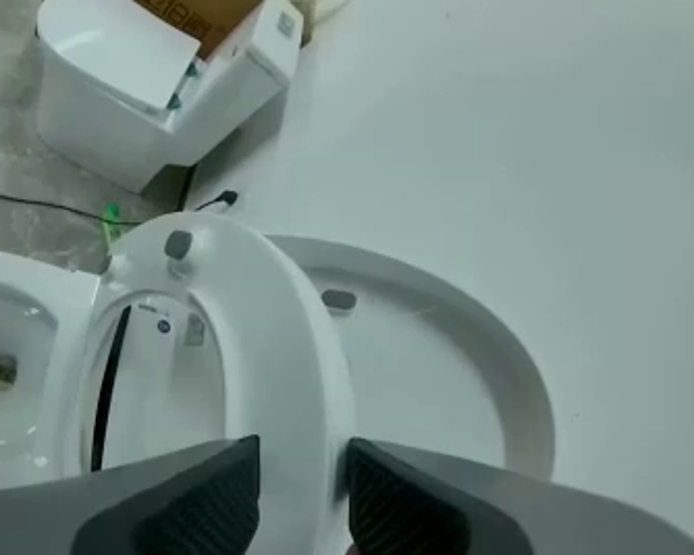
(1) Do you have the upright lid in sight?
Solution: yep
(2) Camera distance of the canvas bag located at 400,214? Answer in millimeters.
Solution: not in view
